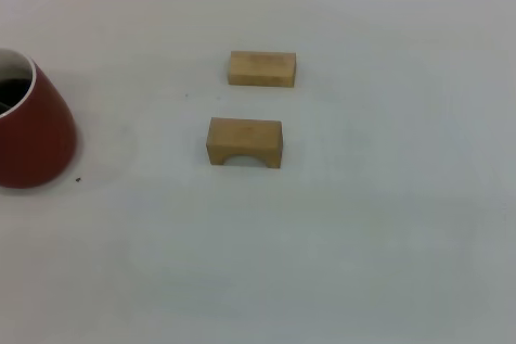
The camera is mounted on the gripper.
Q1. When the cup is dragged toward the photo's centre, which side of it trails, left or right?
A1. left

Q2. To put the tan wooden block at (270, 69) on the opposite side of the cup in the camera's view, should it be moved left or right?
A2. left

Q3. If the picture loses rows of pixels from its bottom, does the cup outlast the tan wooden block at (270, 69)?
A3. no

